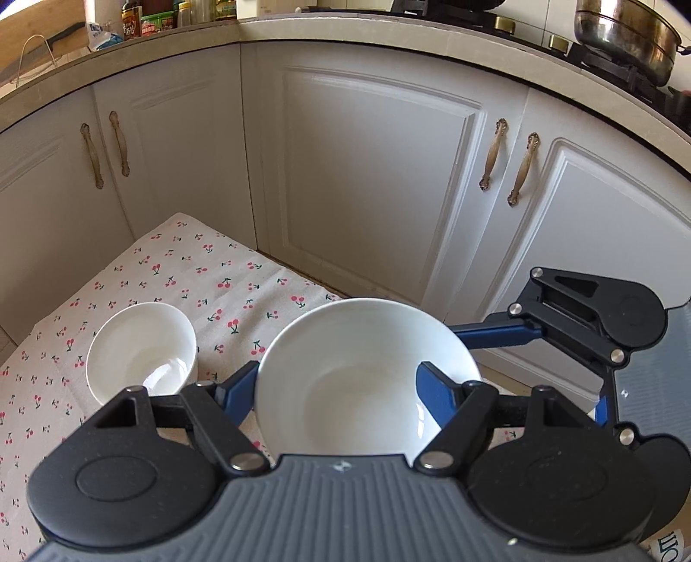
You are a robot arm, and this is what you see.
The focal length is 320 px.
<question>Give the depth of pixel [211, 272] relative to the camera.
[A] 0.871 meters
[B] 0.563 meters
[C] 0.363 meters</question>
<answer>[C]</answer>
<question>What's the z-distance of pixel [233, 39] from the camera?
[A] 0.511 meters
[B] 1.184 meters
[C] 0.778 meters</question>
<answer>[A]</answer>
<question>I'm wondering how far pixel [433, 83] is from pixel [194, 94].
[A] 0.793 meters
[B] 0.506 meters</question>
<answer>[B]</answer>
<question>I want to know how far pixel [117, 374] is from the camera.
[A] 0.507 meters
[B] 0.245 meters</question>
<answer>[B]</answer>
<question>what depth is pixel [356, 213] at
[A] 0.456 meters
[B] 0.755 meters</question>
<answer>[B]</answer>
